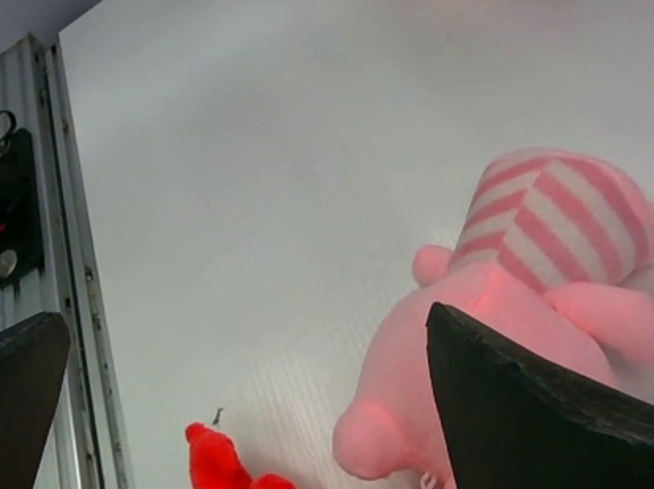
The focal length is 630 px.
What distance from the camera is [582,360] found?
0.926 feet

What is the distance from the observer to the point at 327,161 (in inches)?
18.44

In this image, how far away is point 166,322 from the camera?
45.4 cm

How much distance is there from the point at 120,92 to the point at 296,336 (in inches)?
14.26

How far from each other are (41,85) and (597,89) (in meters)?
0.59

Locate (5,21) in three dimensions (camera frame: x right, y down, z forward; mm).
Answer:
(-403, -281, 743)

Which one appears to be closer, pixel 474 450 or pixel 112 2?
pixel 474 450

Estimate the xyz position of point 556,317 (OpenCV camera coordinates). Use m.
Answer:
(0.103, 0.033, 0.291)

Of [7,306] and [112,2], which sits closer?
[7,306]

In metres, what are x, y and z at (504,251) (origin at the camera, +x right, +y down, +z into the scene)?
(0.083, 0.003, 0.303)

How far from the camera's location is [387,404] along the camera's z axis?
293mm

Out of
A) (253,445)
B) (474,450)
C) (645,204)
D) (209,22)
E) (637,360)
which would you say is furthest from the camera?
(209,22)

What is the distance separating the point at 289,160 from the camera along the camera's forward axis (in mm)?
484

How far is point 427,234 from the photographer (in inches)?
15.94

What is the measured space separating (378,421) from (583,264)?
0.12 m

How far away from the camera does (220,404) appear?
0.40 meters

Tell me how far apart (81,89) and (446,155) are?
0.43 m

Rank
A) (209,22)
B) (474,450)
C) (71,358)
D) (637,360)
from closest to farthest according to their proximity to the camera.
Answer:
1. (474,450)
2. (637,360)
3. (71,358)
4. (209,22)

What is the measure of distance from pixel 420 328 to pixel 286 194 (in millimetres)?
195

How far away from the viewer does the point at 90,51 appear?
2.262 ft

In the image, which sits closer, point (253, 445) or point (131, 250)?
point (253, 445)

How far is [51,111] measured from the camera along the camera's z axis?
66.9 centimetres

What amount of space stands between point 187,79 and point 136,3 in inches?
7.18
